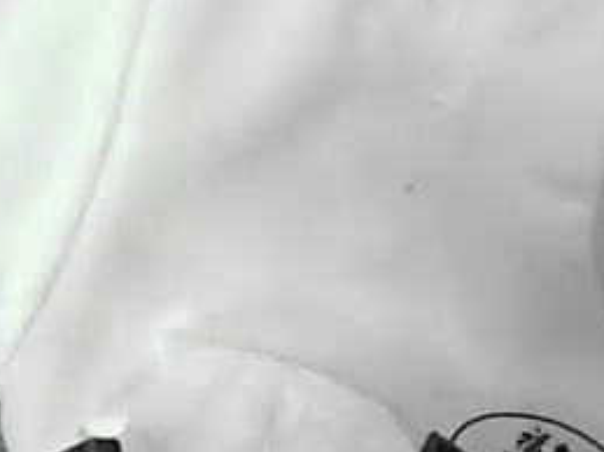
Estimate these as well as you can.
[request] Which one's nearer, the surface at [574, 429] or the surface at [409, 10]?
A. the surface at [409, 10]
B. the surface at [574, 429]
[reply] A
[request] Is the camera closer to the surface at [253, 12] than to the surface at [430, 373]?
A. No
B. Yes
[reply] B
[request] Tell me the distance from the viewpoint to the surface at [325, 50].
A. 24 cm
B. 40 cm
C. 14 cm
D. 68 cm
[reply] C
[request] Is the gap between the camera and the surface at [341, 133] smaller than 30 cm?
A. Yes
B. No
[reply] A
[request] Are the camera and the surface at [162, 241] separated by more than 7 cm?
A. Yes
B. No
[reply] A
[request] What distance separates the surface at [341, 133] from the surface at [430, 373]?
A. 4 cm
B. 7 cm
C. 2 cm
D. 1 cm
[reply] A
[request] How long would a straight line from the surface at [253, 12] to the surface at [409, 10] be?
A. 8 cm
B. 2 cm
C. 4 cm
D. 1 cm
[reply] B
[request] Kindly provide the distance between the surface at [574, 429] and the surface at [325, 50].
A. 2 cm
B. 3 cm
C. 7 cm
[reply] C
